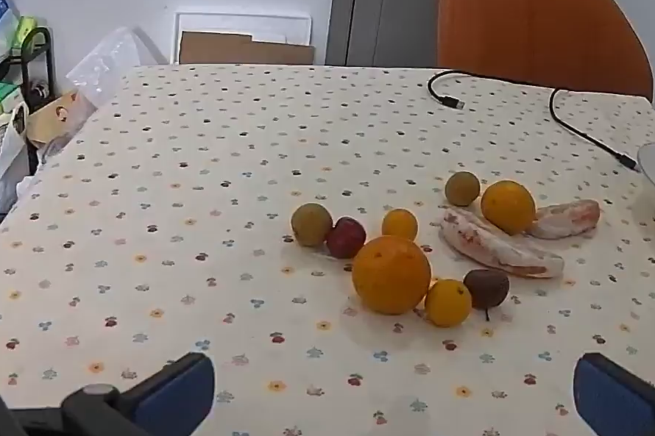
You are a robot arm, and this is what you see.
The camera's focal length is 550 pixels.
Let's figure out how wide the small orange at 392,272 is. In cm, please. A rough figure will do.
Approx. 4 centimetres.

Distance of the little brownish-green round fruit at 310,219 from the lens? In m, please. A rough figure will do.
Approx. 0.33 metres.

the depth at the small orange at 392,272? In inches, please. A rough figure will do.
Approx. 11 inches.

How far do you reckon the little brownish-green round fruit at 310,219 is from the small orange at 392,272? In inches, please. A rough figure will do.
Approx. 3 inches.

